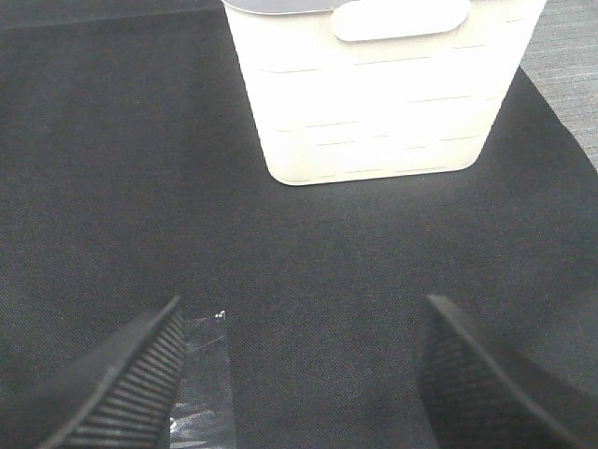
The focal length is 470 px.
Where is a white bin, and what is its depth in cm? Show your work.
Pixel: (366, 88)
Edges: (248, 92), (505, 92)
Apparent span = 505 − 248 = 257 px
True span ≈ 20.9 cm
Depth = focal length × true span ÷ apparent span = 470 × 20.9 ÷ 257 = 38.2 cm
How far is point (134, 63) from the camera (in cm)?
60.4
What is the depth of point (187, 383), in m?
0.35
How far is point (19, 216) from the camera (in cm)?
45.6
